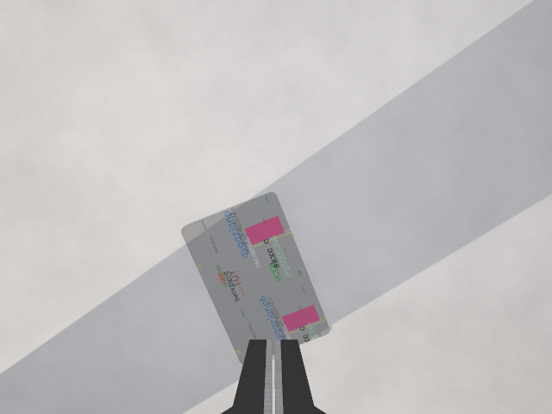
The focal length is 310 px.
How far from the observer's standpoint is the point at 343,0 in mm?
149

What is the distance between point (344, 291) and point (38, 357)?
0.174 meters

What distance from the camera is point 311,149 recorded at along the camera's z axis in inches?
6.28

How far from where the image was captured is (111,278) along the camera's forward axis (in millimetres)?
167

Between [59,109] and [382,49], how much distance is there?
0.531 feet

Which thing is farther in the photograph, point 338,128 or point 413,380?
point 413,380

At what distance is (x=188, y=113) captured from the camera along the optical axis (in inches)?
6.12

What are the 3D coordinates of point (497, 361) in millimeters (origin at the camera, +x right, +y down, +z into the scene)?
(128, 90, 180)

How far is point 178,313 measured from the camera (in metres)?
0.171

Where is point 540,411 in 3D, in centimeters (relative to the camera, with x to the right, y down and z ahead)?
(15.8, 12.2, 18.6)

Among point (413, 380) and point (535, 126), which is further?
point (413, 380)

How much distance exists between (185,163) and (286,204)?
56 millimetres

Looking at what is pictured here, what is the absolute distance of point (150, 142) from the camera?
0.157 metres

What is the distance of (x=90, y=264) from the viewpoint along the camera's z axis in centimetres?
16.6

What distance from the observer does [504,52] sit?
155 millimetres

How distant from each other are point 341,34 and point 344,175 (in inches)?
2.69
